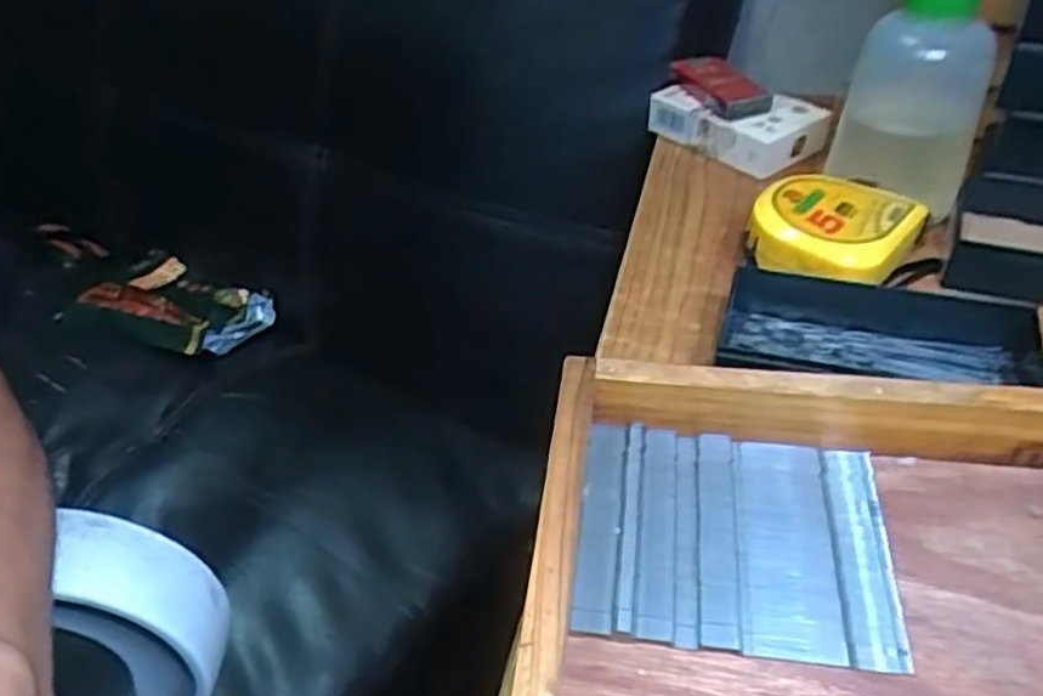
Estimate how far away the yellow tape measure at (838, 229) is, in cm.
39.4
